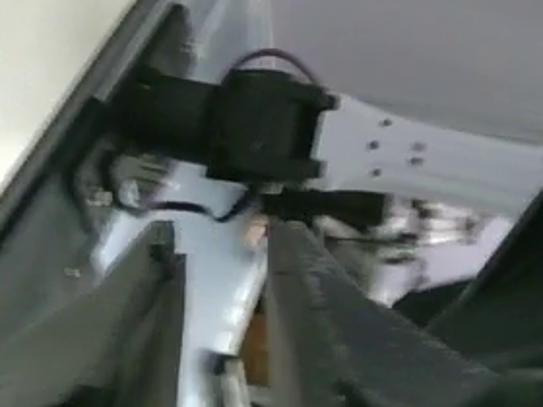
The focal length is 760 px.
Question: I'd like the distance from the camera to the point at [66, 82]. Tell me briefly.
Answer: I'd estimate 46.7 centimeters.

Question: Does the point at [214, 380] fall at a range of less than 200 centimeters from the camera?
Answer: yes

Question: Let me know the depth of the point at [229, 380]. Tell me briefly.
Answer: It's roughly 93.0 centimeters from the lens.

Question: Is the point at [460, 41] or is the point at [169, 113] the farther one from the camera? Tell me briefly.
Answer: The point at [460, 41] is further away.

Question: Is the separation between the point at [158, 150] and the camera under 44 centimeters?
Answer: no

